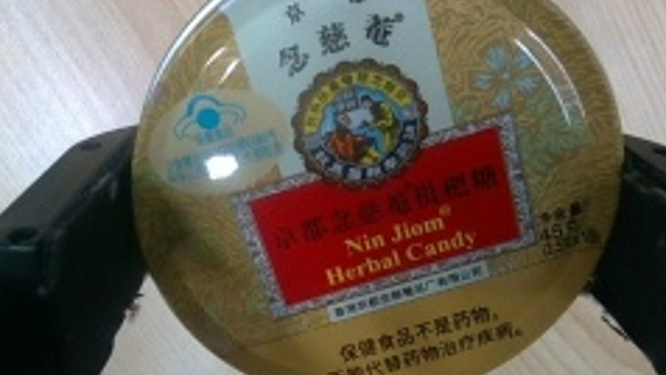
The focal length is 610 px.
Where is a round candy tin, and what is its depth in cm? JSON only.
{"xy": [376, 160], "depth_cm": 8.0}
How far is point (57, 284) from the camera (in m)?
0.07
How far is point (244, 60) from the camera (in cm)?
7.7
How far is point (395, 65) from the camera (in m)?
0.08
